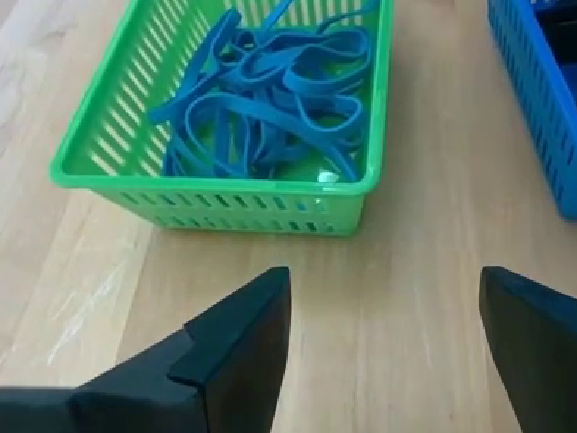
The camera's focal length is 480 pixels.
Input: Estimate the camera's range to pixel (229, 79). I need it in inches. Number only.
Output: 8.3
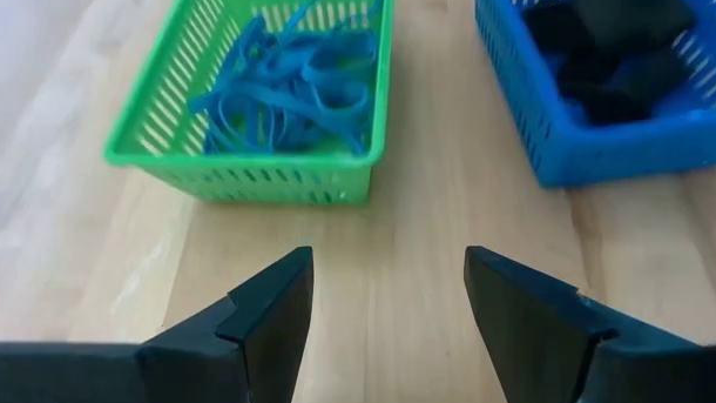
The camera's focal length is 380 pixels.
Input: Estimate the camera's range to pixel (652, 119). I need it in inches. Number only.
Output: 7.5
